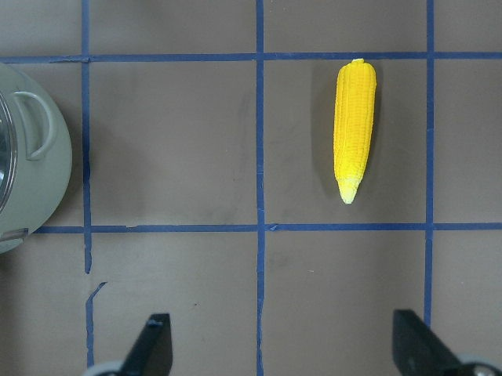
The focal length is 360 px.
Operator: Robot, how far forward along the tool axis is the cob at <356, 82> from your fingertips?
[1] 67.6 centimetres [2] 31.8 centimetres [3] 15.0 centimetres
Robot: 2
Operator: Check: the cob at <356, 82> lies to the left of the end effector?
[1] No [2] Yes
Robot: 1
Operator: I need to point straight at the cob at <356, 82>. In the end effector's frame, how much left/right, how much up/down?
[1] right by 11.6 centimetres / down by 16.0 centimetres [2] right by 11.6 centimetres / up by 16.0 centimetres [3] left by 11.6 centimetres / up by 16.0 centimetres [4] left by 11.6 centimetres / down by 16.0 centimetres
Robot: 2
